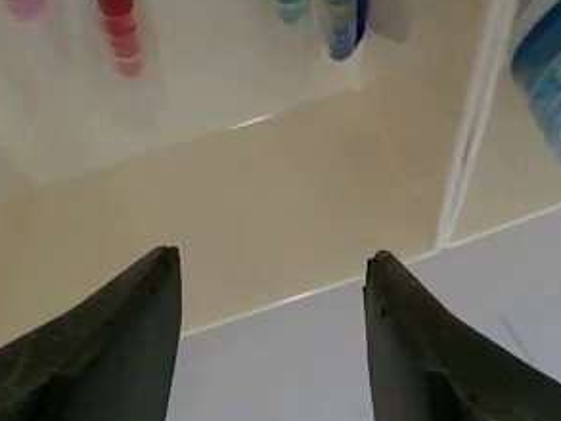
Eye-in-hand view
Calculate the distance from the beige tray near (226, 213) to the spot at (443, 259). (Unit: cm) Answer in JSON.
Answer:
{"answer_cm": 10.2}
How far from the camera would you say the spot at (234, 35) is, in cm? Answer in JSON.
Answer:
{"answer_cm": 22.5}
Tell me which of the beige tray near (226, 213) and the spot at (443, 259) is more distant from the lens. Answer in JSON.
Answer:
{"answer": "spot at (443, 259)"}
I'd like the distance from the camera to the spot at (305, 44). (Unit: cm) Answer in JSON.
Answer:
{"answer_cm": 23.9}
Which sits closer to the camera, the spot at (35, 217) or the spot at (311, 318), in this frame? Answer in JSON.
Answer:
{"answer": "spot at (35, 217)"}
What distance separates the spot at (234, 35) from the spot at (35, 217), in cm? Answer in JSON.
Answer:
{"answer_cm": 10.2}
